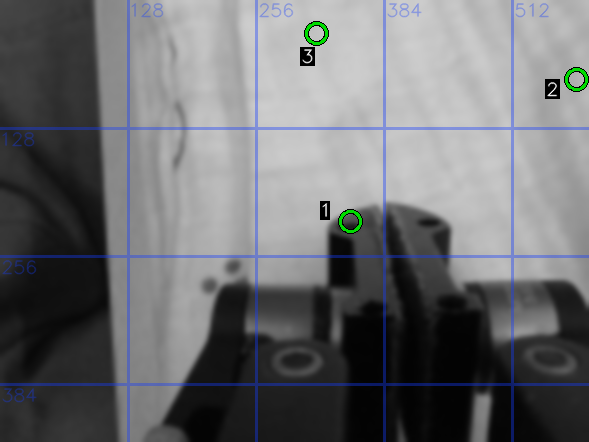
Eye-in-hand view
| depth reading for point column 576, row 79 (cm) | 14 |
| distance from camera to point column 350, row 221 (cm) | 11 |
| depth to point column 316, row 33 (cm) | 16 |
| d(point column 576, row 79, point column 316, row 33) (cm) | 6 |
